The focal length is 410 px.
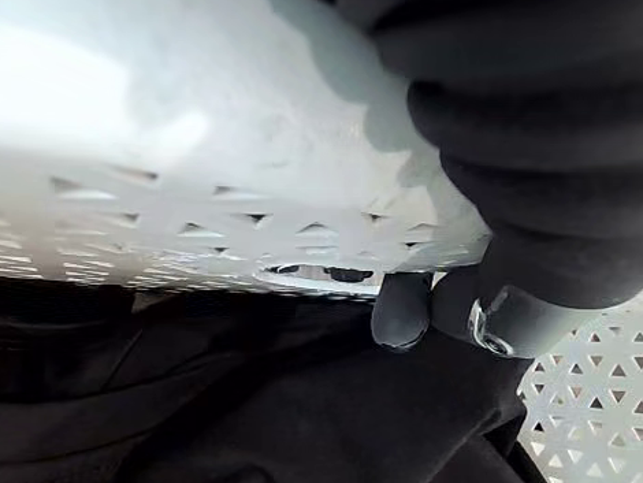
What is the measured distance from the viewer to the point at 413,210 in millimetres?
77

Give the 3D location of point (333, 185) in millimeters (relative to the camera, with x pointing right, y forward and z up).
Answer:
(2, 68, 9)

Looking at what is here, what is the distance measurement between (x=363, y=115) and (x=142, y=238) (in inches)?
2.59

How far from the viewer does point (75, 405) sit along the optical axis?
0.474 feet

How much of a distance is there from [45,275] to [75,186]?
0.341ft

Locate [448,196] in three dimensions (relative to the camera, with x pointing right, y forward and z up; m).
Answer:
(0.023, 0.073, 0.008)

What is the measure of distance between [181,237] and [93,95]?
0.049 m

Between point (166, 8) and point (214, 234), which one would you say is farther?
point (214, 234)

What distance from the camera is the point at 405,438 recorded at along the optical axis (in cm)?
11.5

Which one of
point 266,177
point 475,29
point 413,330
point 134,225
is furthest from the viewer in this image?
point 413,330

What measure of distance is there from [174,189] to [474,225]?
57mm

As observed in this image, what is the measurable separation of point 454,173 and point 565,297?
37 mm

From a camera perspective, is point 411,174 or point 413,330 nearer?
point 411,174

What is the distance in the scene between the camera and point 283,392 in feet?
0.416

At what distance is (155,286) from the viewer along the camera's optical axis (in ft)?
0.566

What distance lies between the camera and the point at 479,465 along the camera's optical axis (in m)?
0.129

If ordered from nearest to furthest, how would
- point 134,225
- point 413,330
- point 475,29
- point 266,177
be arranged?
point 475,29
point 266,177
point 134,225
point 413,330

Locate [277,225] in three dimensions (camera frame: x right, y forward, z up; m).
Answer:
(-0.009, 0.086, 0.003)

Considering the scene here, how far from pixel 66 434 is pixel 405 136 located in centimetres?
14.7

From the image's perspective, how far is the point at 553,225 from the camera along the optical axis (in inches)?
2.27

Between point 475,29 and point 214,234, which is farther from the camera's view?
point 214,234

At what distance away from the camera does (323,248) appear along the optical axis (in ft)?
0.326

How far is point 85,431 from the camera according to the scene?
142 millimetres
